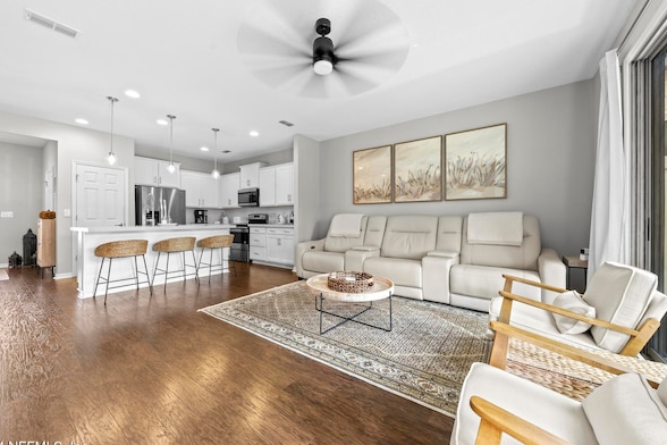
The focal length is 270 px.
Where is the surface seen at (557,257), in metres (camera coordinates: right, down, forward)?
(2.39, 0.37, 3.00)

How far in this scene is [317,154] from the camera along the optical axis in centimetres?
558

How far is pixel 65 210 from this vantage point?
451 cm

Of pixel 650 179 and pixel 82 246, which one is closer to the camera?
pixel 650 179

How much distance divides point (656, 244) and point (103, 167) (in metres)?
7.34

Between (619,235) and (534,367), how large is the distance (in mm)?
1655

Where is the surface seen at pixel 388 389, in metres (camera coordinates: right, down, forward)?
(0.33, 1.03, 1.67)

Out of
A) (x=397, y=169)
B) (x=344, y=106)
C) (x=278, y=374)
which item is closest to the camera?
(x=278, y=374)

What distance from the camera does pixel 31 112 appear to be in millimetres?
3994

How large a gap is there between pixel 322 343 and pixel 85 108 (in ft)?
15.2

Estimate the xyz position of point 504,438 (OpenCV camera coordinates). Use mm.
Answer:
(512, 651, 827)

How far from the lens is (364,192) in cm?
499

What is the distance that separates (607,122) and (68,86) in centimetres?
565

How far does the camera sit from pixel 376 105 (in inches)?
152

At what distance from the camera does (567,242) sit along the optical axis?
134 inches

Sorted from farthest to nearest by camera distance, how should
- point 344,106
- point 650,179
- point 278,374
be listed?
point 344,106 → point 650,179 → point 278,374

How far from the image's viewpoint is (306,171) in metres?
5.31

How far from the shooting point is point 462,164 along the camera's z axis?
13.2 ft

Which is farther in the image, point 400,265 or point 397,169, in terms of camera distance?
point 397,169

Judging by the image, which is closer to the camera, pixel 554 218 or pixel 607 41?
pixel 607 41

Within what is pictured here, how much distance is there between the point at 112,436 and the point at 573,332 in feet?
8.31

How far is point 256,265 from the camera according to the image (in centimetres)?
603

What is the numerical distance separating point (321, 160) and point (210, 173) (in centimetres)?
350
